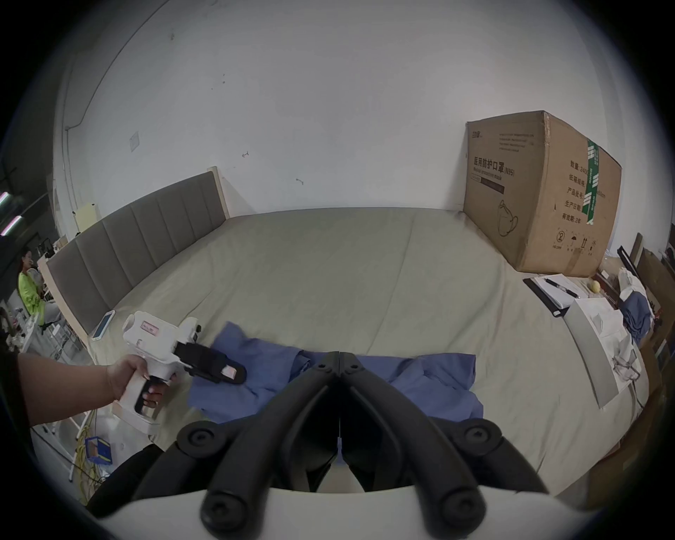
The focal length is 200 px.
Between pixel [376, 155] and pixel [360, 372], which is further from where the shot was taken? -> Pixel [376, 155]
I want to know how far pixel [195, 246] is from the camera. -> 87.2 cm
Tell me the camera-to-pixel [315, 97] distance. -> 77.3 cm
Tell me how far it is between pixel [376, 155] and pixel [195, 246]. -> 104.8 cm
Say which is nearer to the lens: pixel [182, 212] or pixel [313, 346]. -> Pixel [313, 346]
